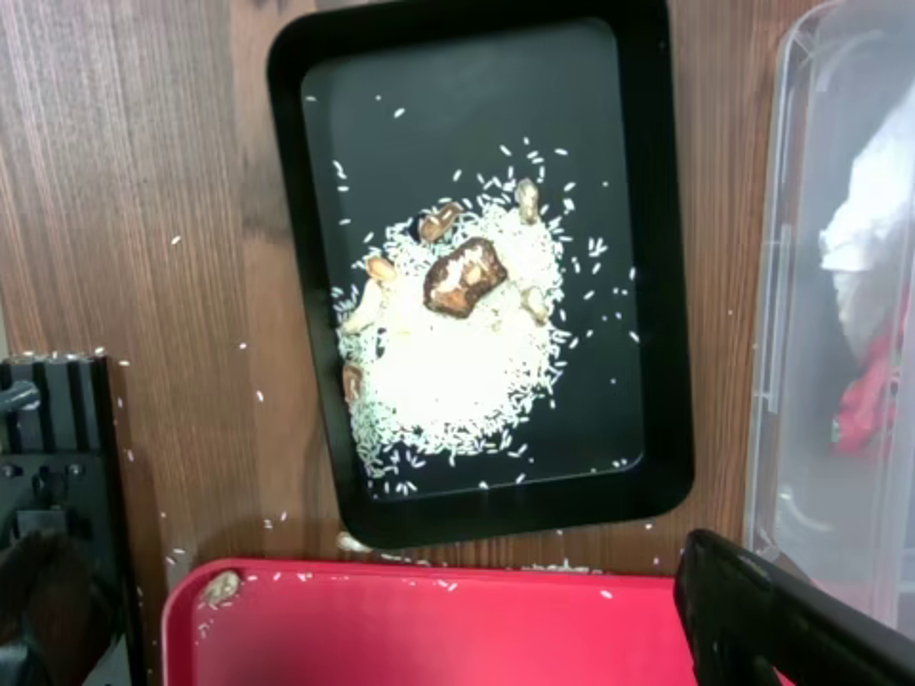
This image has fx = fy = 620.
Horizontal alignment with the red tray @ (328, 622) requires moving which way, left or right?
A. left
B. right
A
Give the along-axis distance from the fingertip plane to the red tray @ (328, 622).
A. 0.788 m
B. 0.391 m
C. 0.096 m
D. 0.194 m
D
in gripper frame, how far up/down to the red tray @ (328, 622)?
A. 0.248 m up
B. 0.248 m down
B
